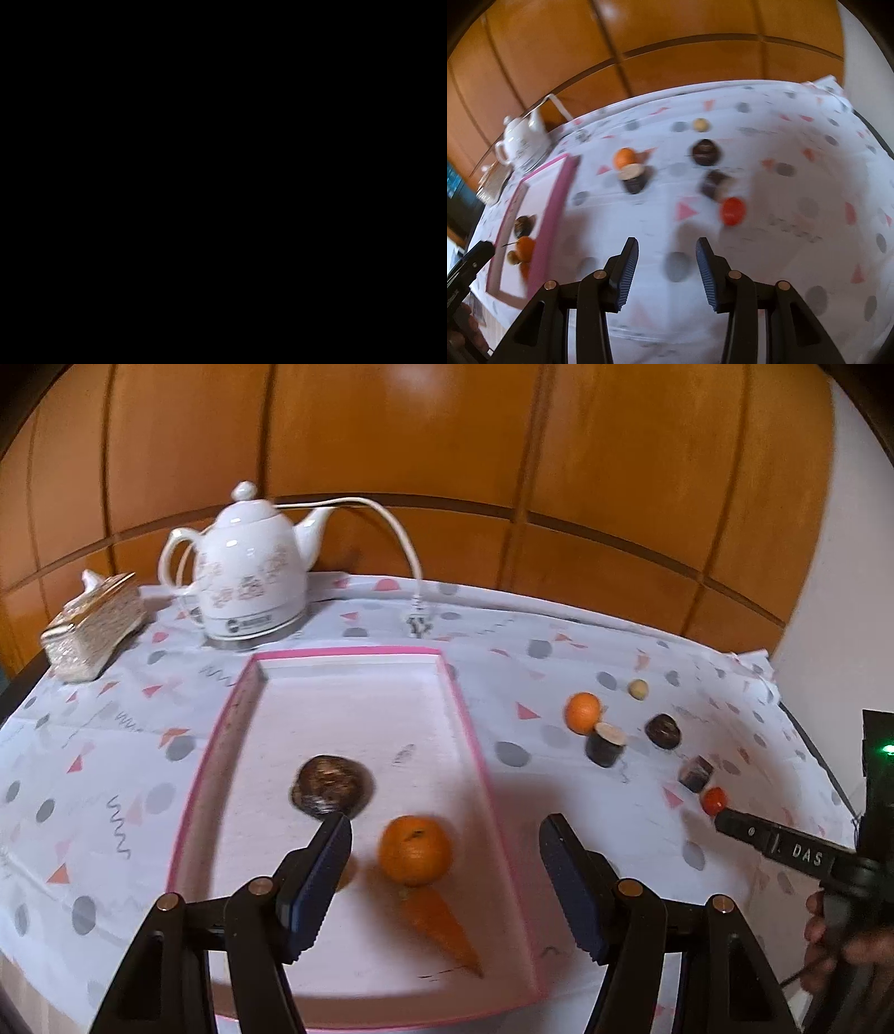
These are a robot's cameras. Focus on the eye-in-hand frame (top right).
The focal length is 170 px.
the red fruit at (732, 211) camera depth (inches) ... 6.3
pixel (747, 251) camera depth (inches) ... 5.8
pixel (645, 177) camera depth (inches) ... 9.7
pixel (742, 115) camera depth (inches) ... 11.4
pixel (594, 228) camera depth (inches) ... 8.2
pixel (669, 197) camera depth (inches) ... 8.4
